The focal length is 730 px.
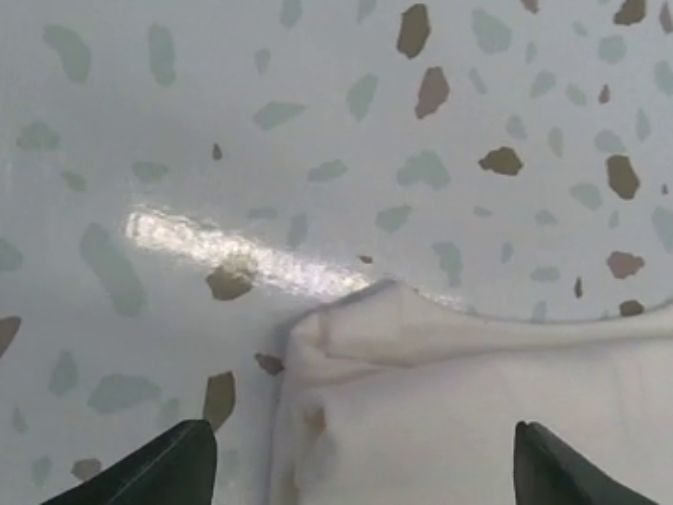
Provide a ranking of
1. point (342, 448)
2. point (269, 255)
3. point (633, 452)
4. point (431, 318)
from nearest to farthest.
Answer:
point (342, 448) → point (269, 255) → point (431, 318) → point (633, 452)

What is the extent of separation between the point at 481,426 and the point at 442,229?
7.6 centimetres

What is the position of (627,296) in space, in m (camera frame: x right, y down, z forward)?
(0.130, 0.019, 0.311)

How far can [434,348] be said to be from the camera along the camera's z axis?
0.915 feet

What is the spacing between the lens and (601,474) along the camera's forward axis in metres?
0.11

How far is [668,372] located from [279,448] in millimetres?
185

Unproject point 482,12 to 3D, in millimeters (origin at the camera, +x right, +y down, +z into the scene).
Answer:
(57, -92, 283)

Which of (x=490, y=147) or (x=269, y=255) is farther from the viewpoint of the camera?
(x=490, y=147)

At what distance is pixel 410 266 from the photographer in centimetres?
27.5

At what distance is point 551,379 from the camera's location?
0.926 feet

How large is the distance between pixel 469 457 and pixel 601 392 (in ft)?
0.25

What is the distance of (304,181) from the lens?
0.853 feet

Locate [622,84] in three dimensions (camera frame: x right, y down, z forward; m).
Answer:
(0.123, -0.072, 0.306)

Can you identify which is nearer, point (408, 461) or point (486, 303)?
point (408, 461)

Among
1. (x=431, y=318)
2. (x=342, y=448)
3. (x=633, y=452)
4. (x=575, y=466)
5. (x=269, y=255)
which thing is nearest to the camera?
(x=575, y=466)

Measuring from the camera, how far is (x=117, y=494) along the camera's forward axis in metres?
0.10

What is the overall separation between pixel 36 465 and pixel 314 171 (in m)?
0.13

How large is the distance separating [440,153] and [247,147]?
74 mm

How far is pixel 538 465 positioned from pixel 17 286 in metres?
0.17

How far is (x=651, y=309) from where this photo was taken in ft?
1.04

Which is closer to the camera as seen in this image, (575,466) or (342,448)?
(575,466)

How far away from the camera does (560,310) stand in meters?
0.30

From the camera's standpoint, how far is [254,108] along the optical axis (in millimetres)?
254
